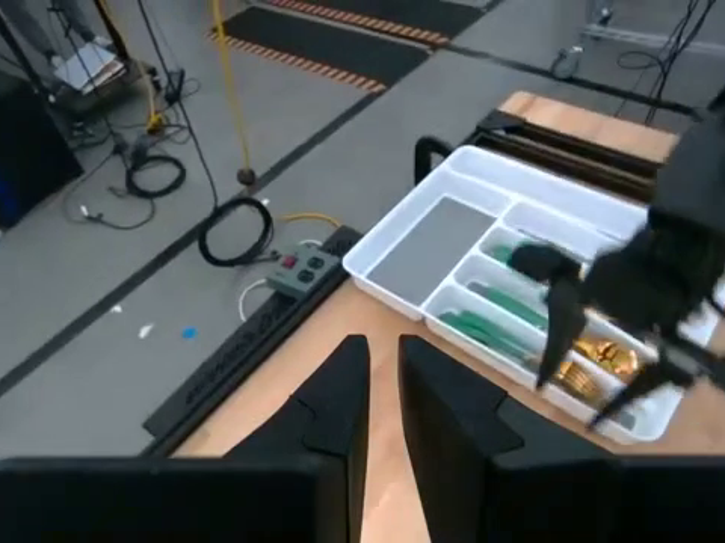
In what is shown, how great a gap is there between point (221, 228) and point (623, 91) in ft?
6.54

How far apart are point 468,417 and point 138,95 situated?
123.24 inches

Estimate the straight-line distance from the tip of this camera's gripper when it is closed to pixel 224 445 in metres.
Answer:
0.48

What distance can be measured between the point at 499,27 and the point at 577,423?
2.92 metres

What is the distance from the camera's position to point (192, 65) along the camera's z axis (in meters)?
2.91

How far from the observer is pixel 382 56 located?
9.181 ft

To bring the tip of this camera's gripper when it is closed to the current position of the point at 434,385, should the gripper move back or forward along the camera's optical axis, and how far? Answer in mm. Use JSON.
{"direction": "back", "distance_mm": 29}

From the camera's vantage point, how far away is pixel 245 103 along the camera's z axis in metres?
2.60

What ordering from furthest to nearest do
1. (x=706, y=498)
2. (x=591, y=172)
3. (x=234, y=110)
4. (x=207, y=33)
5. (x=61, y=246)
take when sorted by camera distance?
1. (x=207, y=33)
2. (x=234, y=110)
3. (x=61, y=246)
4. (x=591, y=172)
5. (x=706, y=498)

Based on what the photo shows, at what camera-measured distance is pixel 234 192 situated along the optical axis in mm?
2128

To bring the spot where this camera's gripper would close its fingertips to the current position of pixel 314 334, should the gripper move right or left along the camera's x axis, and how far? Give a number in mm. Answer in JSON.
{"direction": "left", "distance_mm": 64}

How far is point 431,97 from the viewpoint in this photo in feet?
8.17

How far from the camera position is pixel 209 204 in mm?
2090

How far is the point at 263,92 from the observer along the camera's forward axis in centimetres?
265.5

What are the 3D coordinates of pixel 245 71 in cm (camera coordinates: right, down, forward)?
(-68.4, -116.6, 282.0)

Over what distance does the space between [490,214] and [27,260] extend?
2.01 metres

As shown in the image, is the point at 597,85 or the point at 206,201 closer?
the point at 206,201

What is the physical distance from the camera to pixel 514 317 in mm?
572

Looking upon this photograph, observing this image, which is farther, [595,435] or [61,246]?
[61,246]

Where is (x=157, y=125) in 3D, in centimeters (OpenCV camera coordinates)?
(-106.5, -75.8, 248.6)

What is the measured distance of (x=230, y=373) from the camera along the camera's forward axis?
1.879 feet

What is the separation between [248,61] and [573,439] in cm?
319.4

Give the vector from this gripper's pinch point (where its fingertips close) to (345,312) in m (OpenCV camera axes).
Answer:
(-0.027, 0.034, 0.524)

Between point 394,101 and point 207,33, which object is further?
point 207,33

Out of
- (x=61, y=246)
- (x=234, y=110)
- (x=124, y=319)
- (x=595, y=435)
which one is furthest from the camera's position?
(x=234, y=110)

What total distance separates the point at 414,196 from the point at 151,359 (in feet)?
4.11

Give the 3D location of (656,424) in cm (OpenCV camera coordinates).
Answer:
(27.4, 14.4, 46.9)
